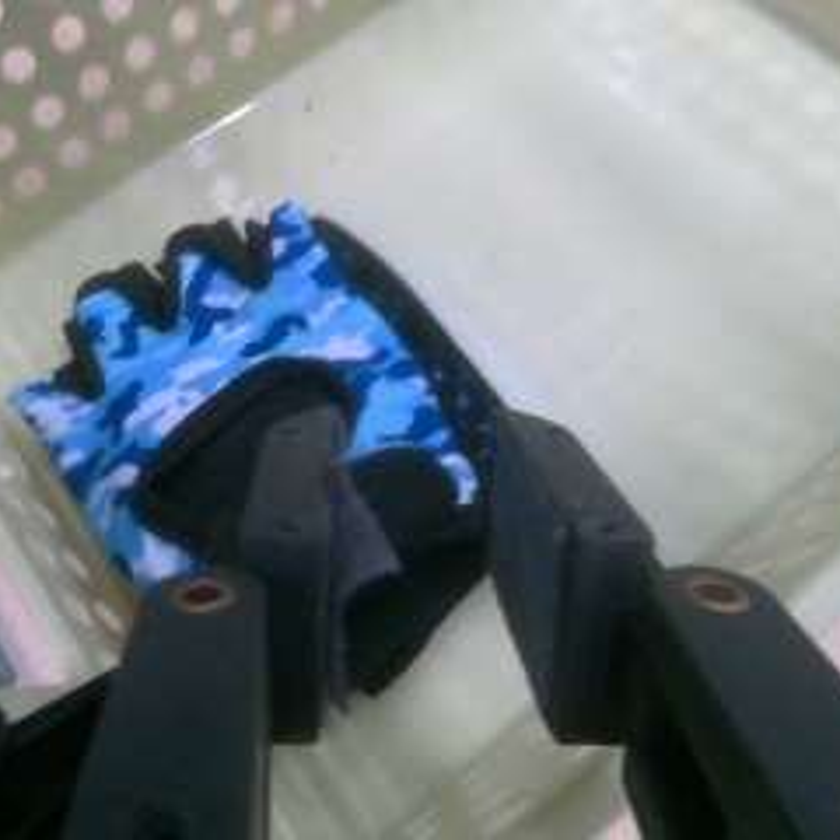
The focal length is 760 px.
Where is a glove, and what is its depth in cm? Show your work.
Location: (236, 344)
Edges: (135, 583), (417, 301)
Span in pixels = sqrt((417 - 135)^2 + (583 - 301)^2) = 399 px
Actual span: about 9.7 cm
Depth = focal length * actual span / span in pixels = 760 * 9.7 / 399 = 18.5 cm
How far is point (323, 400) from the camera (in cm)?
17.9
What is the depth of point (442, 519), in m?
0.162
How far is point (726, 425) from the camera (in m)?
0.195
